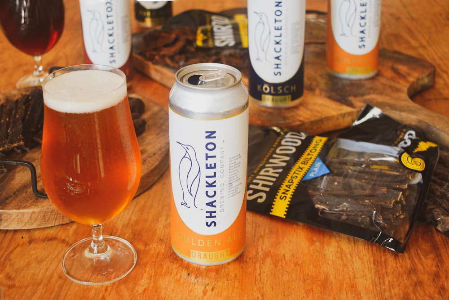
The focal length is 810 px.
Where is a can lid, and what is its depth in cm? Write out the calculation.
Position in the image: (208, 76)
Endpoints: (176, 75), (241, 76)
Size in the image = sqrt((241 - 176)^2 + (76 - 75)^2) = 65 px
Real size: about 5.3 cm
Depth = focal length * real size / size in the image = 810 * 5.3 / 65 = 66.0 cm
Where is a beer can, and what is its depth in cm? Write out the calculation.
Position in the image: (208, 163)
Endpoints: (208, 63), (208, 264)
Size in the image = 264 - 63 = 201 px
Real size: about 16.7 cm
Depth = focal length * real size / size in the image = 810 * 16.7 / 201 = 67.3 cm
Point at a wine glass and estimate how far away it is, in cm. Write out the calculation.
Position in the image: (90, 165)
Endpoints: (81, 66), (101, 284)
Size in the image = sqrt((101 - 81)^2 + (284 - 66)^2) = 219 px
Real size: about 18.2 cm
Depth = focal length * real size / size in the image = 810 * 18.2 / 219 = 67.3 cm
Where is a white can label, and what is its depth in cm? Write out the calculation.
Position in the image: (209, 170)
Endpoints: (209, 121), (209, 234)
Size in the image = 234 - 121 = 113 px
Real size: about 9.4 cm
Depth = focal length * real size / size in the image = 810 * 9.4 / 113 = 67.4 cm
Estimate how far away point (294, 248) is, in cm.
74.6
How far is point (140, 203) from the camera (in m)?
0.822
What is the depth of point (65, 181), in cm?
67.1
